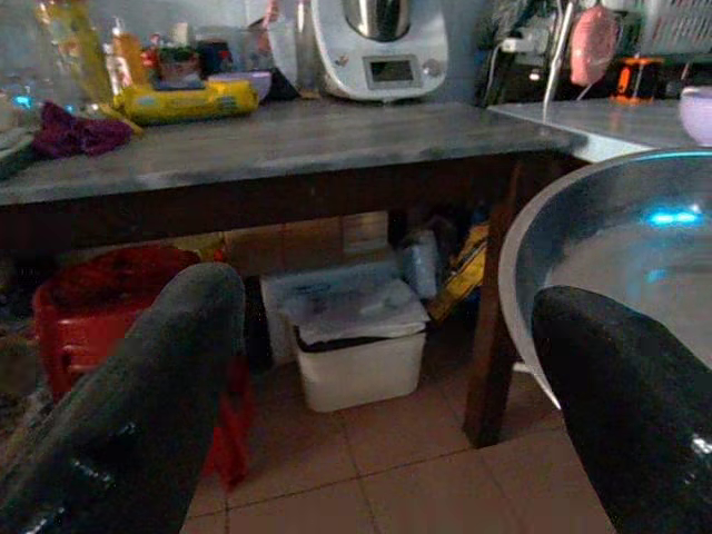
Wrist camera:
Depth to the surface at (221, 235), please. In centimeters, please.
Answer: 109.2 centimetres
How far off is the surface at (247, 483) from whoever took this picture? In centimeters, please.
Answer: 95.5 centimetres
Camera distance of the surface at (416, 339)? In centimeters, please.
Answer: 104.3 centimetres
